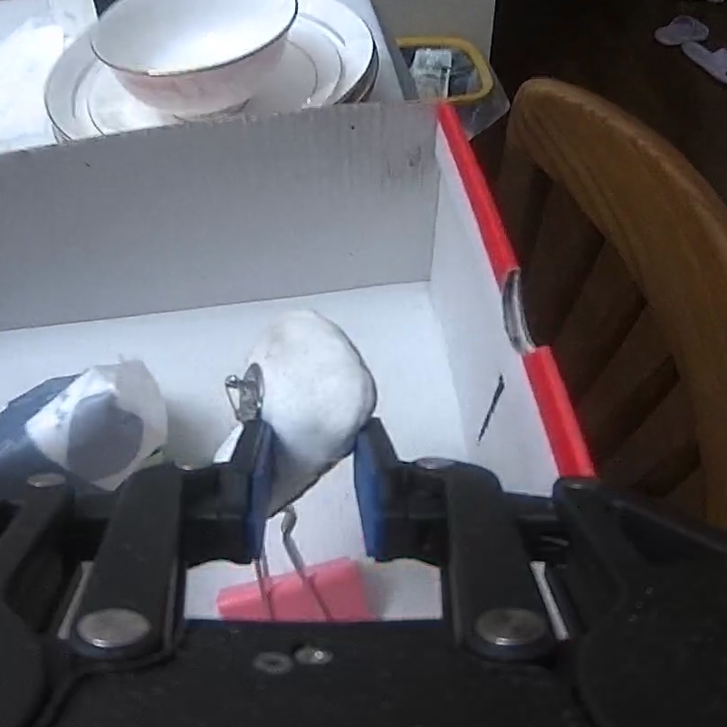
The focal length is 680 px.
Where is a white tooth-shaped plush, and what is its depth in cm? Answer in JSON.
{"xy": [318, 407], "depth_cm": 13.7}
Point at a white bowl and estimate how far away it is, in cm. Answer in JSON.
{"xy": [192, 43], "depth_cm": 38.7}
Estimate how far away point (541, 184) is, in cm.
46.1
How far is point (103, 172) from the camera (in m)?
0.26
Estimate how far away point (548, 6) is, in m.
2.01
